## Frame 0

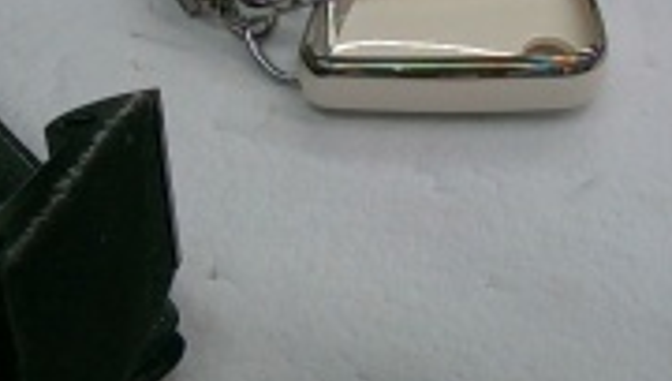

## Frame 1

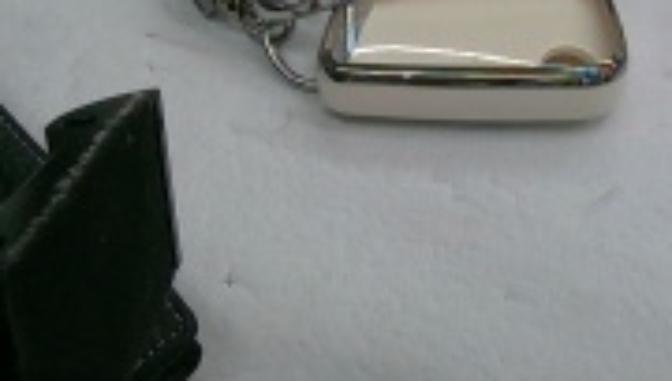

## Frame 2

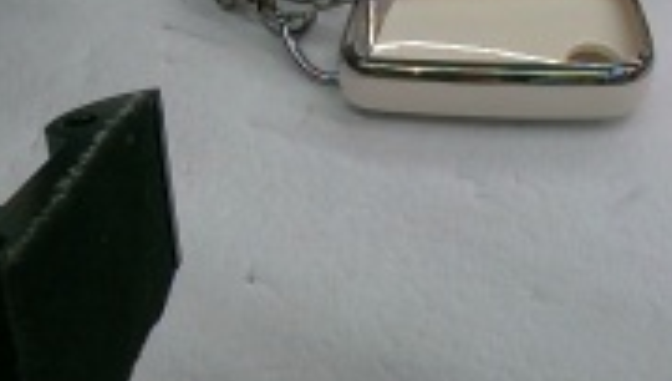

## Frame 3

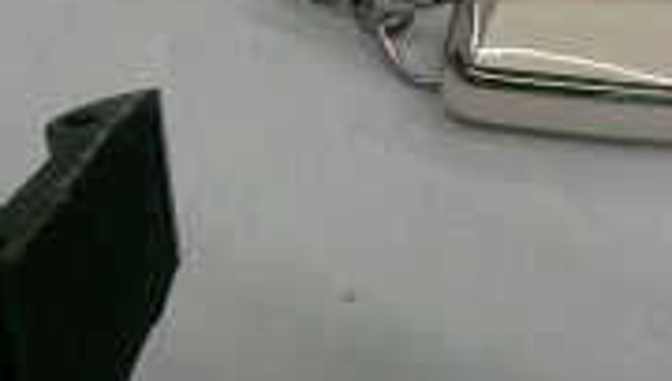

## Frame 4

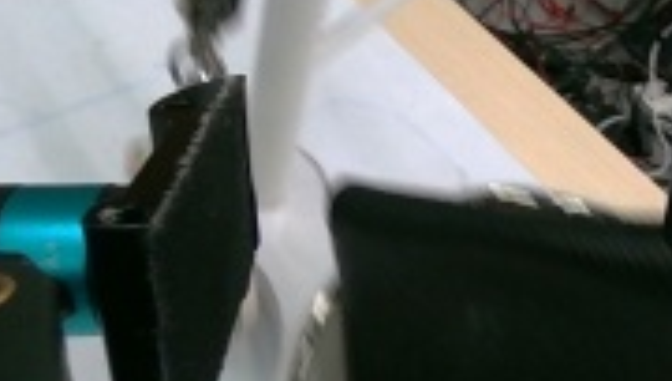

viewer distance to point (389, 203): 195mm
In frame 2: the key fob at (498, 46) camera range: 173mm
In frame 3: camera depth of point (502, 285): 144mm
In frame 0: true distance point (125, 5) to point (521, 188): 112mm
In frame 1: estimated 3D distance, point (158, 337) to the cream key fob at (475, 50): 91mm
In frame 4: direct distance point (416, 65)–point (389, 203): 229mm
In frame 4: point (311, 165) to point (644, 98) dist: 1201mm
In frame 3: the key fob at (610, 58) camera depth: 161mm
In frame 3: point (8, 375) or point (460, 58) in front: point (8, 375)
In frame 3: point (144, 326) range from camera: 101mm
